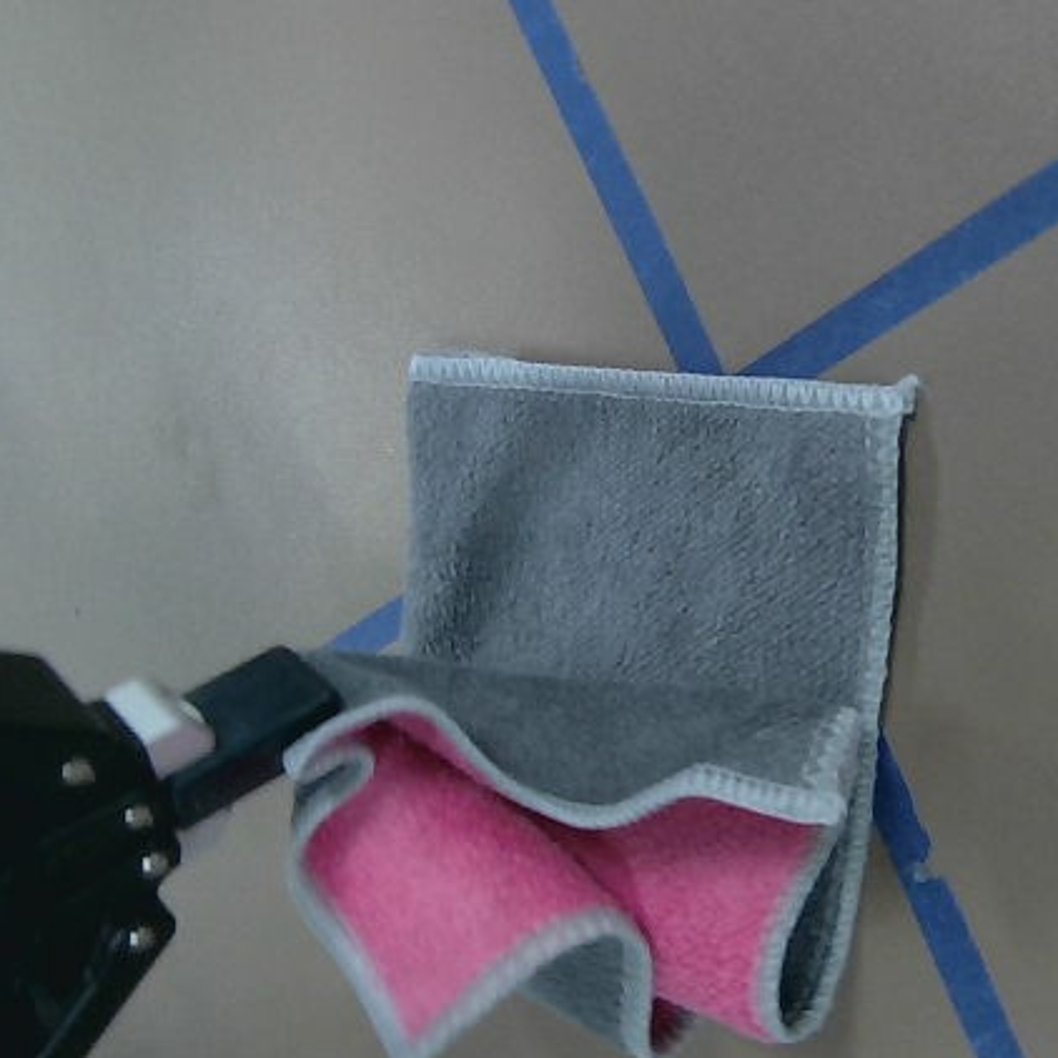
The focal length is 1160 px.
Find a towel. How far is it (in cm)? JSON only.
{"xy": [592, 796], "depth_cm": 21.4}
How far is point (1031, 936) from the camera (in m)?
0.218
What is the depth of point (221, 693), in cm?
22.4
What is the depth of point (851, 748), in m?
0.222
